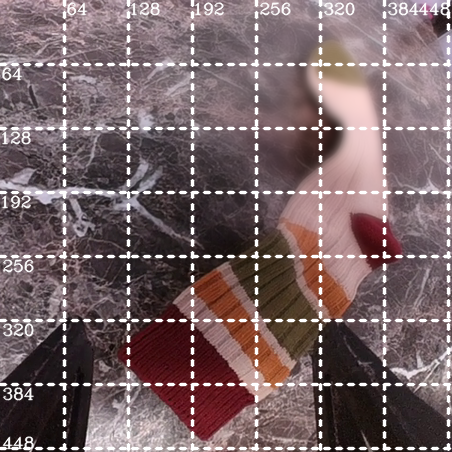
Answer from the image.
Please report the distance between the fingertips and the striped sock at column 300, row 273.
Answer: 118 mm
